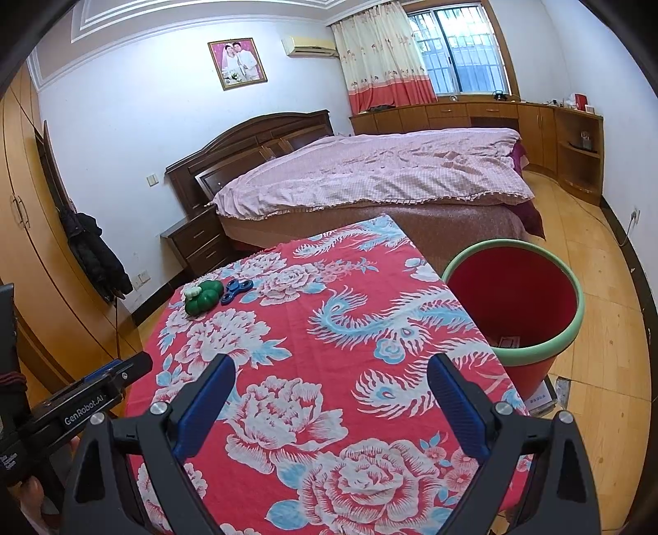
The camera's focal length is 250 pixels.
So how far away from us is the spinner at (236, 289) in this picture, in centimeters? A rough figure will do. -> 46
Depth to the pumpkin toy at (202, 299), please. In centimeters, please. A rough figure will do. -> 44
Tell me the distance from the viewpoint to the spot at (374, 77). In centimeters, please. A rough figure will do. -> 252
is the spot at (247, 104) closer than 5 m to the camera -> Yep
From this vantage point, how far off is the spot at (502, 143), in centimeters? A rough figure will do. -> 104
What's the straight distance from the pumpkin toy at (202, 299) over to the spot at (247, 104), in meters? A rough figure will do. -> 2.48
